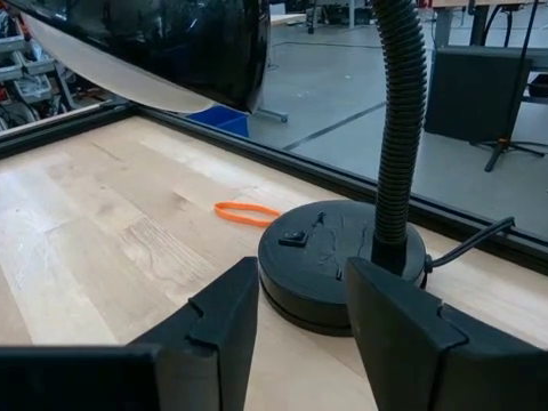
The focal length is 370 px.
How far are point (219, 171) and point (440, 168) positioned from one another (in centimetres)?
200.4

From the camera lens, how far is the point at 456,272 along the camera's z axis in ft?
0.933

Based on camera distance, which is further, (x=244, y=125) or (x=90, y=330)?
(x=244, y=125)

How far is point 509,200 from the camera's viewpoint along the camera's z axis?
72.53 inches

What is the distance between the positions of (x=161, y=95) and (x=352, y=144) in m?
2.435

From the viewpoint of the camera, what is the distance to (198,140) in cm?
56.6

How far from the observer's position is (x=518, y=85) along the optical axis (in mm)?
2115

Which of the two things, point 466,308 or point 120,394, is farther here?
point 466,308

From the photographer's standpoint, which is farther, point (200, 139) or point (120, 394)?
point (200, 139)

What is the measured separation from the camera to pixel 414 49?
19.2 cm

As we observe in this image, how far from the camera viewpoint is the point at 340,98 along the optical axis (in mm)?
3329

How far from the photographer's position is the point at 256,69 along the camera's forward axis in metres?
0.165

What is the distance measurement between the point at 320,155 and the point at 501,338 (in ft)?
7.747

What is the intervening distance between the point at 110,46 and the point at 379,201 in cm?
18.2

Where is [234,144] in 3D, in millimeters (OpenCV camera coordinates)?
(-56, -86, 518)

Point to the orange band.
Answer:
(244,214)

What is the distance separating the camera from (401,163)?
222mm

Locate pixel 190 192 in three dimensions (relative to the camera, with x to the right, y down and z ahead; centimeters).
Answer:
(-9.9, -1.5, 43.1)
